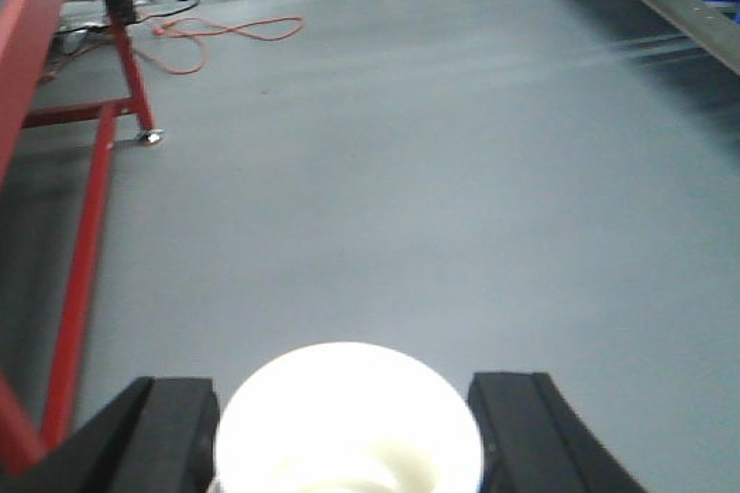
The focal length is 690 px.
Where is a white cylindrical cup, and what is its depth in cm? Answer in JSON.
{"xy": [341, 431], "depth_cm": 12.3}
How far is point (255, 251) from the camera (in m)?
1.773
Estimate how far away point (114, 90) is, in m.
2.406
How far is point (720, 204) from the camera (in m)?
1.815
